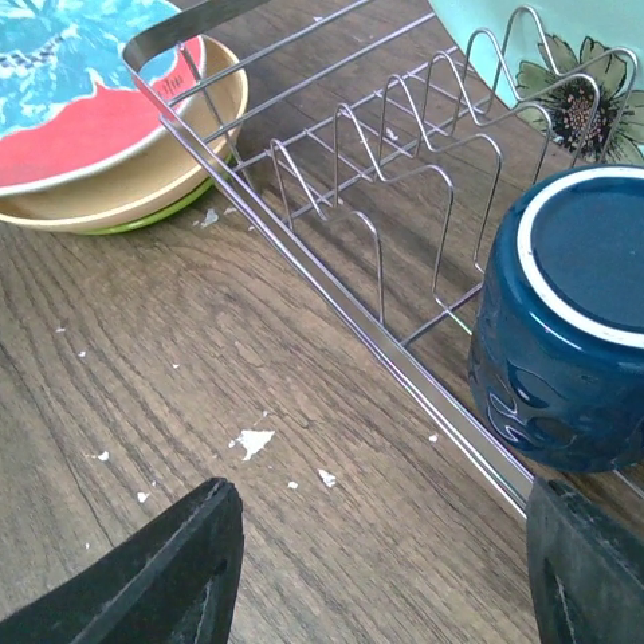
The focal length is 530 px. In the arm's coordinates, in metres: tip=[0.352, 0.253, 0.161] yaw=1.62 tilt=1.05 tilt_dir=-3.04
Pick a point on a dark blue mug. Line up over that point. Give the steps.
Dark blue mug: at (627, 301)
Going straight down, the gripper lands at: (414, 608)
Error right in the picture ≈ 0.068 m
Error up in the picture ≈ 0.066 m
Picture right, in the arm's axes = (cos(yaw), sin(yaw)) = (cos(1.62), sin(1.62)) = (-0.049, 0.999)
Picture up, in the arm's axes = (-sin(yaw), cos(yaw)) = (-0.999, -0.049)
Move = error right * picture right + error up * picture up = 0.068 * (-0.049, 0.999) + 0.066 * (-0.999, -0.049) = (-0.069, 0.065) m
Goal = tip + move = (0.352, 0.253) + (-0.069, 0.065) = (0.283, 0.318) m
Length of the move = sqrt((-0.069)^2 + 0.065^2) = 0.095 m
Lined up already (within 0.02 m)? 0.095 >= 0.02, so no
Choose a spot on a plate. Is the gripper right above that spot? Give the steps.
Plate: at (48, 110)
Going straight down, the gripper lands at: (414, 608)
Error right in the picture ≈ -0.225 m
Error up in the picture ≈ 0.279 m
Picture right, in the arm's axes = (cos(yaw), sin(yaw)) = (cos(1.62), sin(1.62)) = (-0.049, 0.999)
Picture up, in the arm's axes = (-sin(yaw), cos(yaw)) = (-0.999, -0.049)
Move = error right * picture right + error up * picture up = -0.225 * (-0.049, 0.999) + 0.279 * (-0.999, -0.049) = (-0.268, -0.238) m
Goal = tip + move = (0.352, 0.253) + (-0.268, -0.238) = (0.084, 0.015) m
Length of the move = sqrt((-0.268)^2 + (-0.238)^2) = 0.358 m
Lined up (within 0.02 m)? 0.358 >= 0.02, so no
